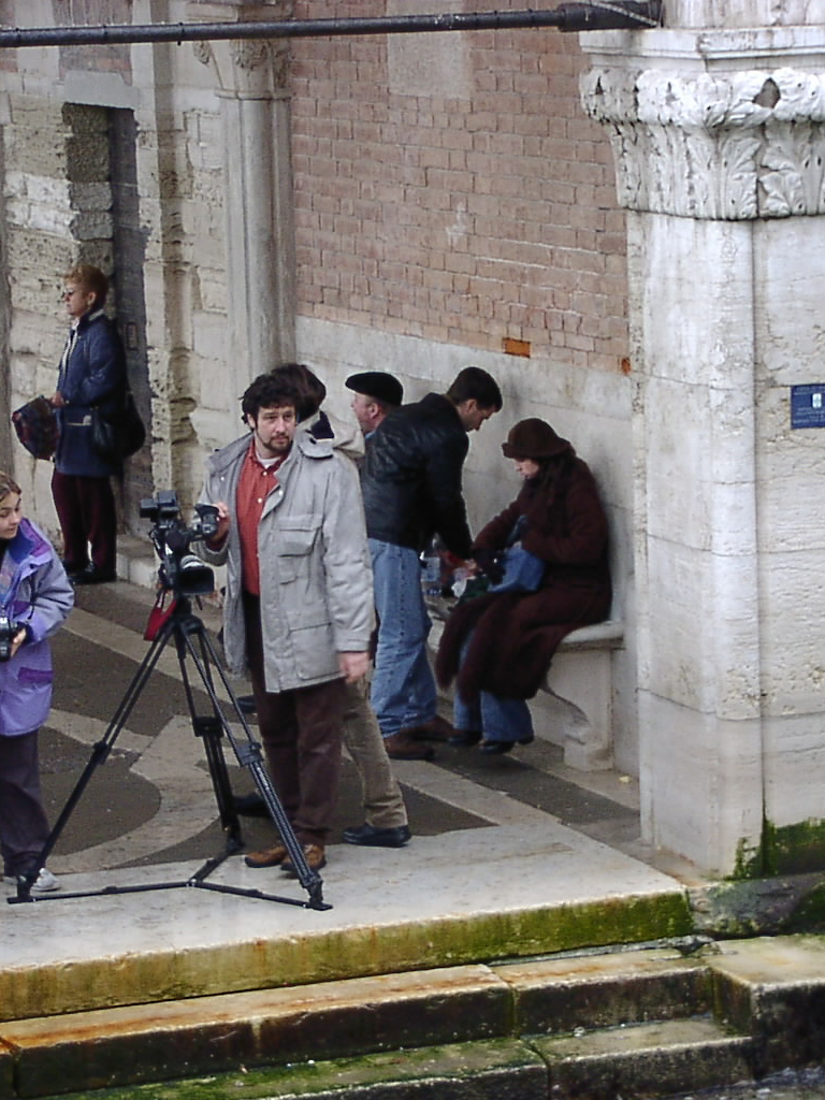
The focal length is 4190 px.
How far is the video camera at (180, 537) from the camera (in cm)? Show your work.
Endpoints: (172, 491), (172, 592)
Real span ≈ 31.0 cm
Span in pixels = 592 − 491 = 101 px
Distance = focal length × real span / span in pixels = 4190 × 31.0 / 101 = 1286.0 cm
